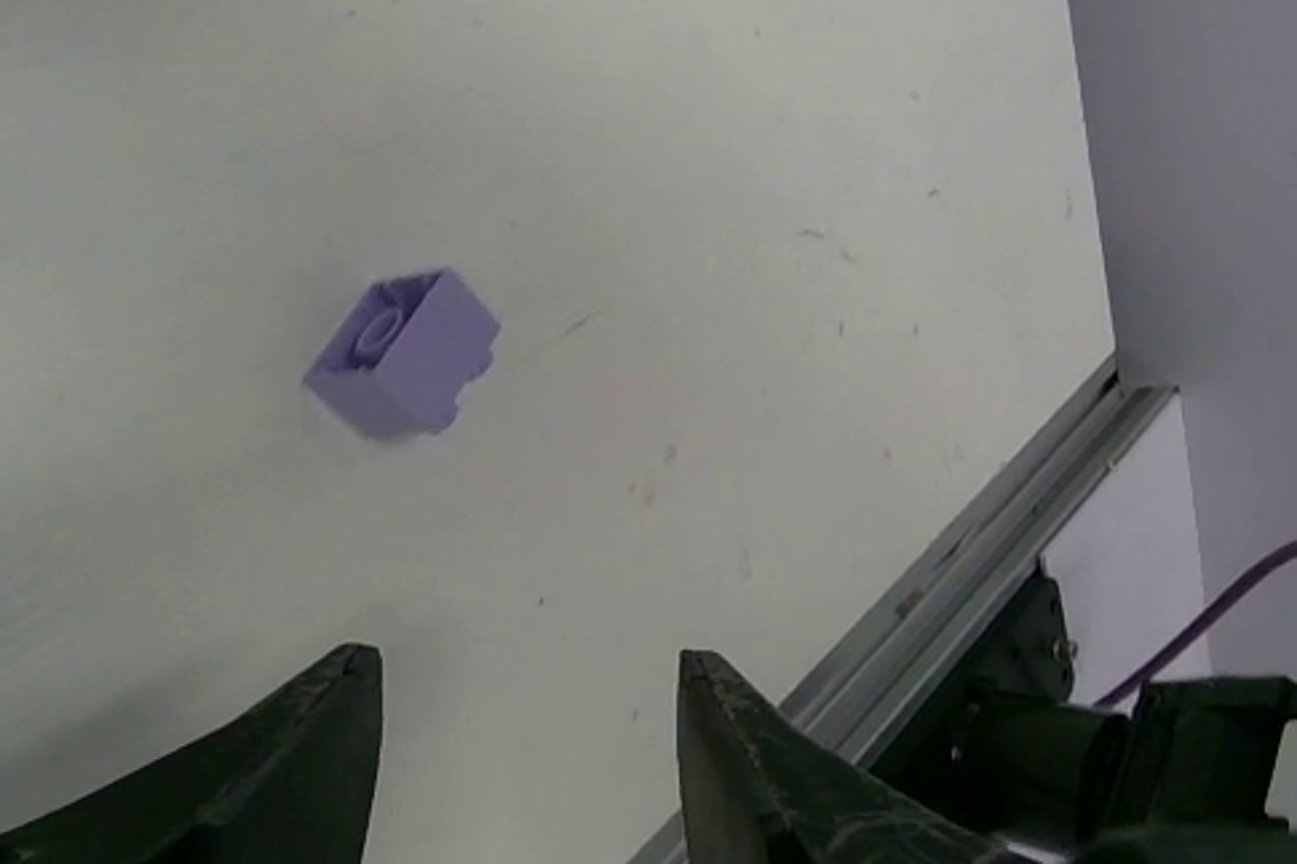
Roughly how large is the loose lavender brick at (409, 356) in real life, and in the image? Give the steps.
Actual size ≈ 4.1 cm
Endpoints: (357, 426), (464, 283)
Size in pixels = sqrt((464 - 357)^2 + (426 - 283)^2) = 179 px
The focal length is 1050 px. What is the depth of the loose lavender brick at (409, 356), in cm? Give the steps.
Distance = focal length * actual size / size in pixels = 1050 * 4.1 / 179 = 24.1 cm
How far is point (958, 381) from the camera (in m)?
0.438
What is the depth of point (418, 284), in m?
0.234
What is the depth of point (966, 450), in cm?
44.9
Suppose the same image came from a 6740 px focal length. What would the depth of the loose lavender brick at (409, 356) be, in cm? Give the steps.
Distance = focal length * actual size / size in pixels = 6740 * 4.1 / 179 = 154.4 cm
